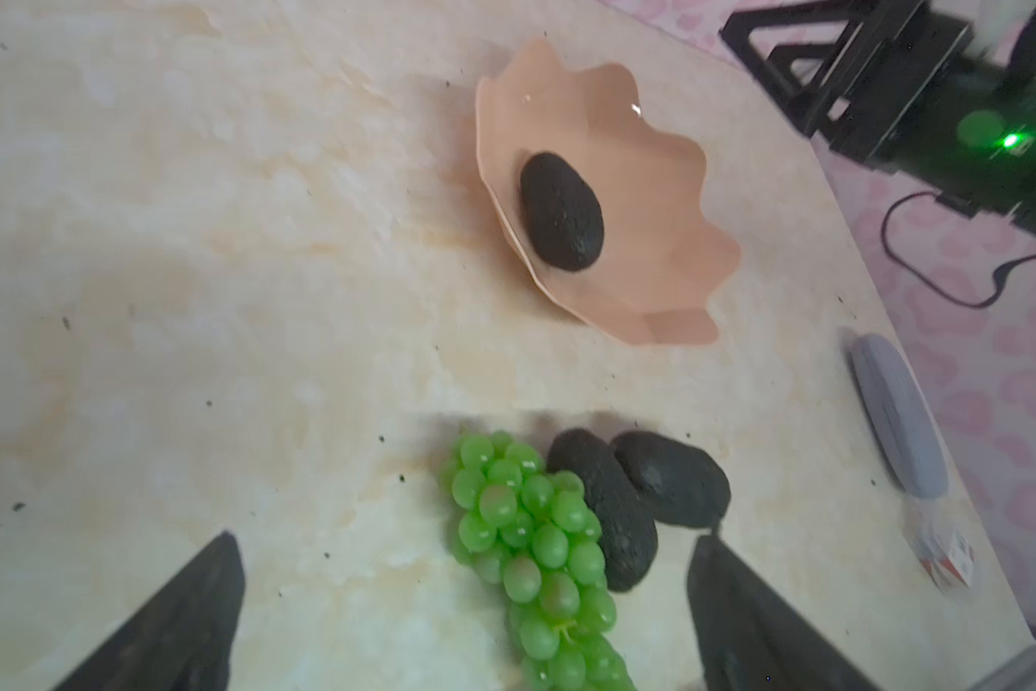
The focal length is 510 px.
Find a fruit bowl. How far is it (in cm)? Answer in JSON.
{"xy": [543, 108], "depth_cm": 43.6}
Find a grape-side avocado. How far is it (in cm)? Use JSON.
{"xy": [579, 451], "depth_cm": 30.5}
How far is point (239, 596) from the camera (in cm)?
9.5
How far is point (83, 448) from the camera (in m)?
0.225
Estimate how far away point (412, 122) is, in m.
0.398
